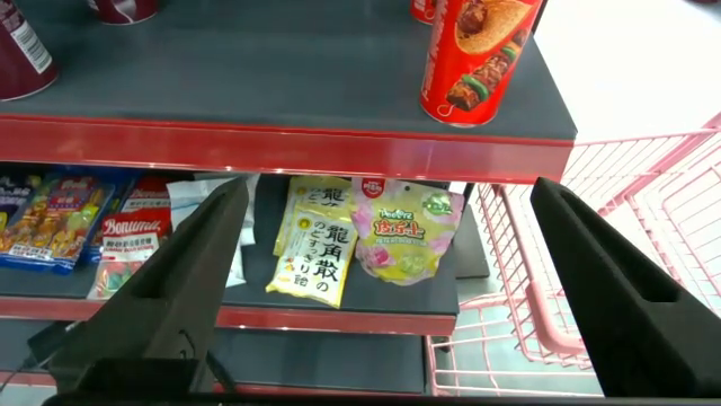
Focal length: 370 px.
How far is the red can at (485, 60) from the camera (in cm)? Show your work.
Actual span ≈ 6.0 cm
Edges: (431, 52), (515, 65)
Span in the image = sqrt((515 - 431)^2 + (65 - 52)^2) = 85 px
Distance from the camera = focal length * actual span / span in the image = 370 * 6.0 / 85 = 26.1 cm
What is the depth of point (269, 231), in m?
0.71
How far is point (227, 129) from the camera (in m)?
0.30
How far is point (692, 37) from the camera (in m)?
2.23
